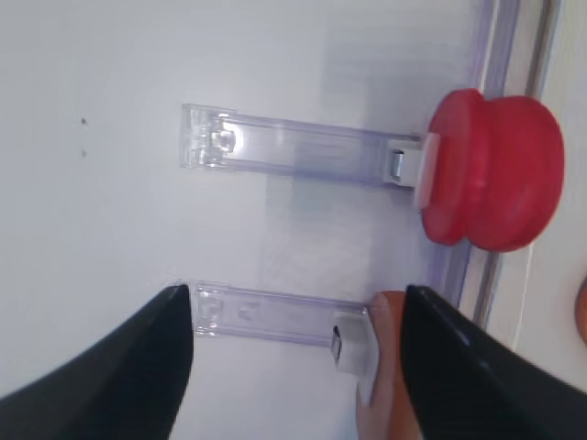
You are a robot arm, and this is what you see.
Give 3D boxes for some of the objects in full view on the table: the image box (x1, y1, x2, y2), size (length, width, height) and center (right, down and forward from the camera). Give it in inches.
clear plastic slider rail: [181, 104, 423, 187]; [5.5, 1.5, 1.7]; [0.0, -1.6, 10.3] in

